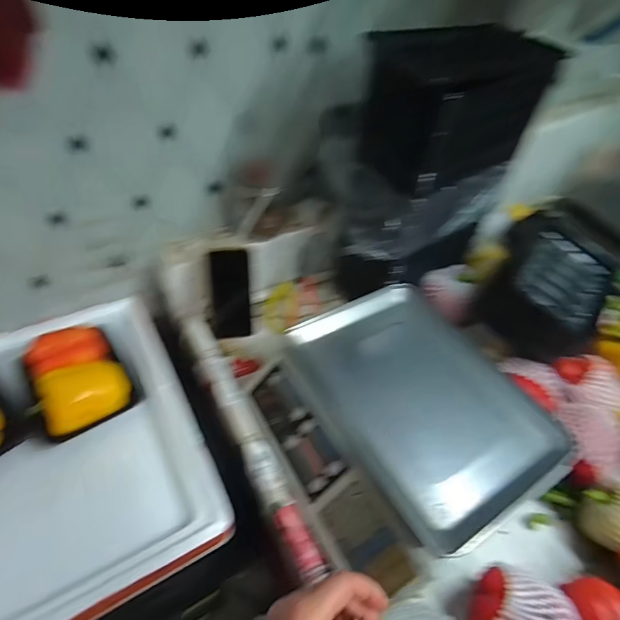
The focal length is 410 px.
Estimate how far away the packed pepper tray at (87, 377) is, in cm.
58.0
